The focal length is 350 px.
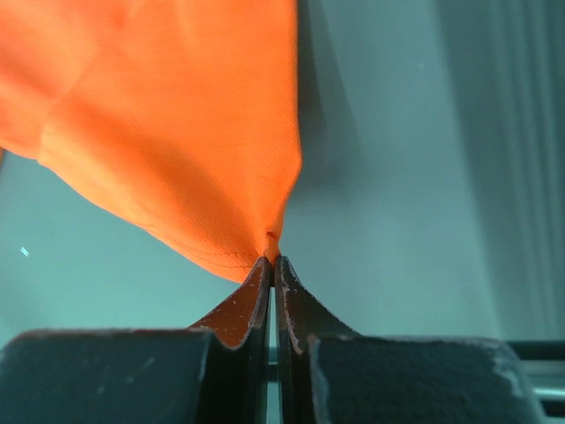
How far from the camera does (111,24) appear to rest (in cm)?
15.7

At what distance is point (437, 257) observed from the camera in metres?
0.175

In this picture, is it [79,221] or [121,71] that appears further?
[79,221]

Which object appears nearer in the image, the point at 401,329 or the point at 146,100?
the point at 146,100

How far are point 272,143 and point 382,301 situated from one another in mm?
115

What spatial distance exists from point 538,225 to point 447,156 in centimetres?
5.2

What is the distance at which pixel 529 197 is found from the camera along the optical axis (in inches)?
5.80

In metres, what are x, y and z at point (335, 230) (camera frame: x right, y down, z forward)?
(0.029, 0.009, 0.185)

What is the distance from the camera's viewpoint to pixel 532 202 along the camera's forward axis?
0.148 m

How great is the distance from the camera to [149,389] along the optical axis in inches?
1.19

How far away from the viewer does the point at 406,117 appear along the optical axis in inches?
5.73

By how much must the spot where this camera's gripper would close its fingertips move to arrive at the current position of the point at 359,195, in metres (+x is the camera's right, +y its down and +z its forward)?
(0.042, -0.030, 0.022)

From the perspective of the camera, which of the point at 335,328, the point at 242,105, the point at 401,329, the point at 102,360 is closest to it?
the point at 102,360

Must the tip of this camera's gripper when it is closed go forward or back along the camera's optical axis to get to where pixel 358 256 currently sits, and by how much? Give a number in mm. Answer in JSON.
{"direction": "forward", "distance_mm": 41}

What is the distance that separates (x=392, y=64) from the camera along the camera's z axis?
0.448ft

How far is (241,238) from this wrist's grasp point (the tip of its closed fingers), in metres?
0.021

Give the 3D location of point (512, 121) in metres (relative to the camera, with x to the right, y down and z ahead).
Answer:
(0.091, -0.037, 0.135)

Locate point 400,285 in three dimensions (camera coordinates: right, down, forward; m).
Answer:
(0.065, 0.039, 0.192)

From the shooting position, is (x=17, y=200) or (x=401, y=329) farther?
(x=17, y=200)

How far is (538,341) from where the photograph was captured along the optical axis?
185 millimetres

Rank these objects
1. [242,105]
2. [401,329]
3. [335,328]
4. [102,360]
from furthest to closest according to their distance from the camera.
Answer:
[401,329] > [242,105] > [335,328] > [102,360]

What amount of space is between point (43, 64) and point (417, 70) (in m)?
0.179

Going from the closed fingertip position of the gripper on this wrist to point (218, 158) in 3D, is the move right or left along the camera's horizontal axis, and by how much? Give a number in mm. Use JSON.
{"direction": "left", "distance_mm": 26}

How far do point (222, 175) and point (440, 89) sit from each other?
3.89 inches

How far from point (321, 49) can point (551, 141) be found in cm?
9.8

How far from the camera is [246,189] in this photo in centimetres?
15.7

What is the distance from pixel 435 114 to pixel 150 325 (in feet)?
0.862
